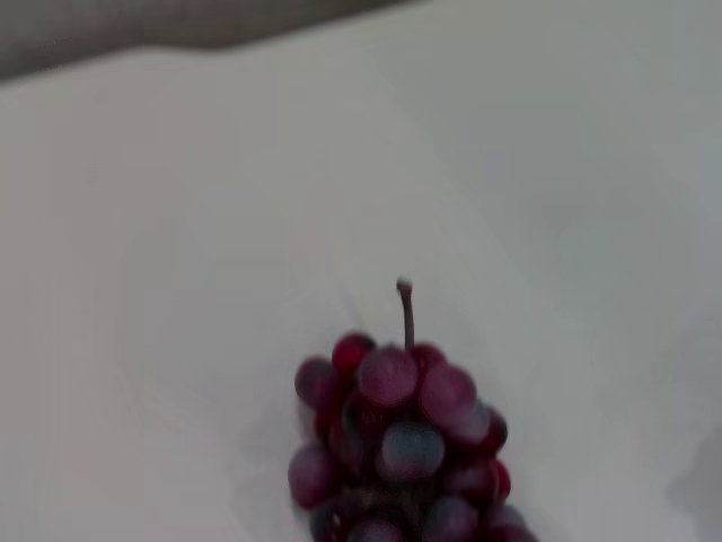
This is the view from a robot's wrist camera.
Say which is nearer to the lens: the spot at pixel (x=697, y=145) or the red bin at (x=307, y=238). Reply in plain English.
This photo doesn't show any red bin.
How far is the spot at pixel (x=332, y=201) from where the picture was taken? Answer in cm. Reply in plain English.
Relative to the camera, the spot at pixel (x=332, y=201) sits at a depth of 31.9 centimeters.
